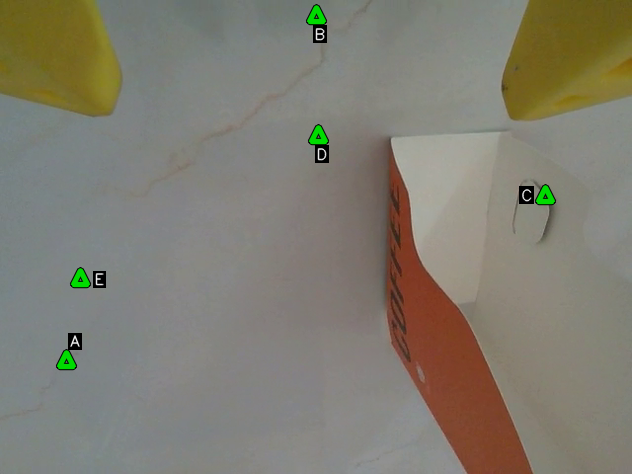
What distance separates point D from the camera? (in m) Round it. 0.17
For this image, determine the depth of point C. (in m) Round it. 0.16
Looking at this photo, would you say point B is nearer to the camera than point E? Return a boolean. true
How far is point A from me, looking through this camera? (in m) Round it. 0.24
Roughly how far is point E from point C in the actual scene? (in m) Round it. 0.23
